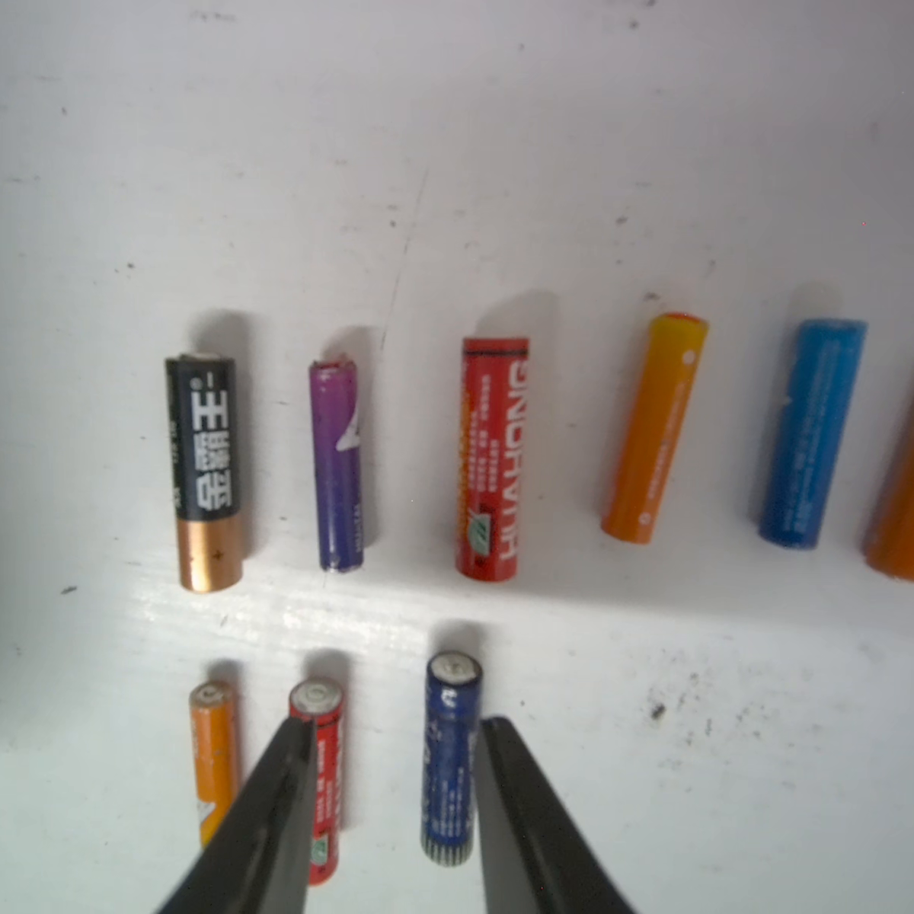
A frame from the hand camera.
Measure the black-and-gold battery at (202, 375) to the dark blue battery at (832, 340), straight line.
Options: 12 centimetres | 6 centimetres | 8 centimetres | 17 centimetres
12 centimetres

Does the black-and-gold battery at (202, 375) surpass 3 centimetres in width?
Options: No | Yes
No

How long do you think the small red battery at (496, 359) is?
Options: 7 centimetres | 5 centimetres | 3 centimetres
5 centimetres

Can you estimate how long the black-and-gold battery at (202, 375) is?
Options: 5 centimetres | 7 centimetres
5 centimetres

